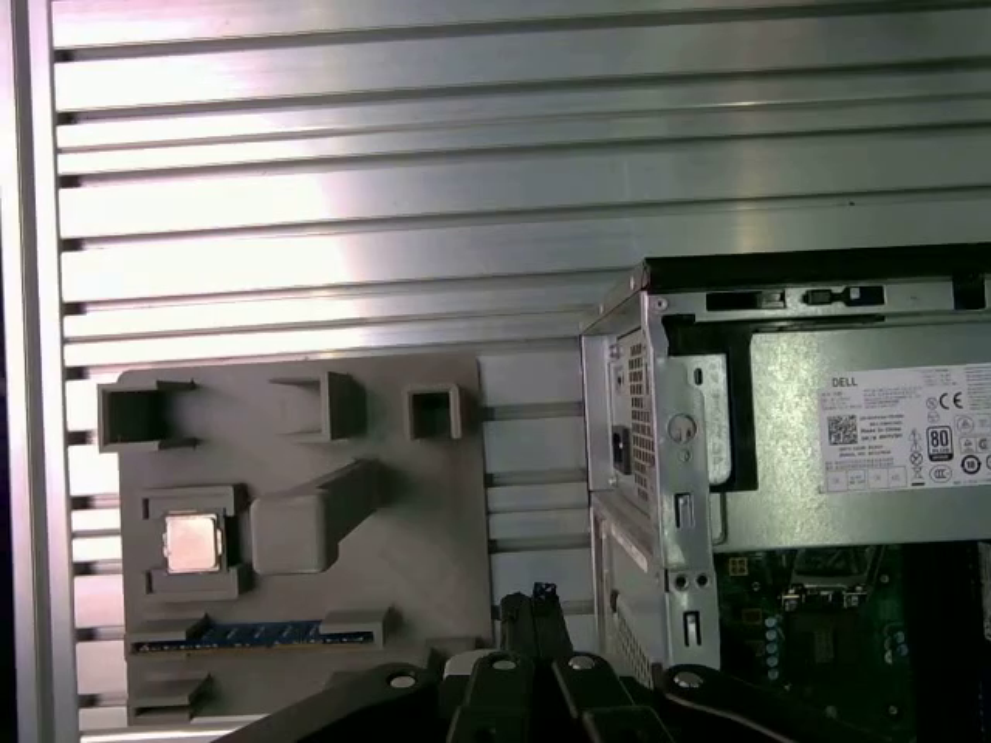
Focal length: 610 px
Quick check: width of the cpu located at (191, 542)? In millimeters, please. Around 33 millimeters.
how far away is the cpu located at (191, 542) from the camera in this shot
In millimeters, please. Around 351 millimeters.
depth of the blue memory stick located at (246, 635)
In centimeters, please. Around 34.7 centimeters.
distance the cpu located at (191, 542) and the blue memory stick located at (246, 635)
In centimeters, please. Around 6.2 centimeters.
